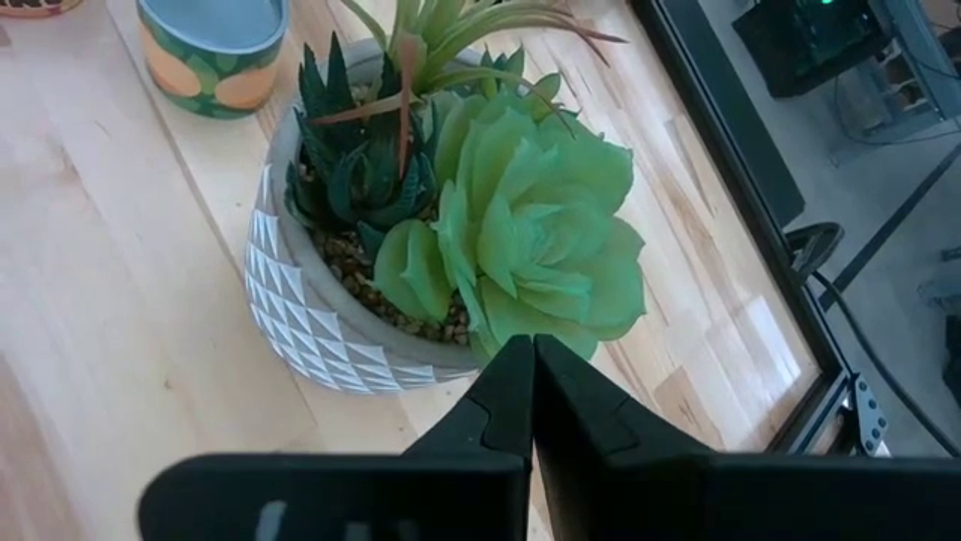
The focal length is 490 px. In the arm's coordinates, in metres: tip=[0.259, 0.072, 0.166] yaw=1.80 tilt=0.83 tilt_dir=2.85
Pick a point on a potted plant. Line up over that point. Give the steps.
Potted plant: at (442, 242)
Going straight down, the gripper lands at: (344, 408)
Offset right in the picture: about -0.015 m, after correcting for the viewing angle (in raw pixels, the point is right of the landing spot)
Offset up in the picture: about 0.032 m
Picture right, in the arm's axes = (cos(yaw), sin(yaw)) = (cos(1.80), sin(1.80)) = (-0.227, 0.974)
Picture up, in the arm's axes = (-sin(yaw), cos(yaw)) = (-0.974, -0.227)
Move = offset right * picture right + offset up * picture up = -0.015 * (-0.227, 0.974) + 0.032 * (-0.974, -0.227) = (-0.028, -0.022) m
Goal = tip + move = (0.259, 0.072) + (-0.028, -0.022) = (0.231, 0.050) m
Distance to move = sqrt((-0.028)^2 + (-0.022)^2) = 0.036 m
Lined up already (within 0.02 m)? 0.036 >= 0.02, so no
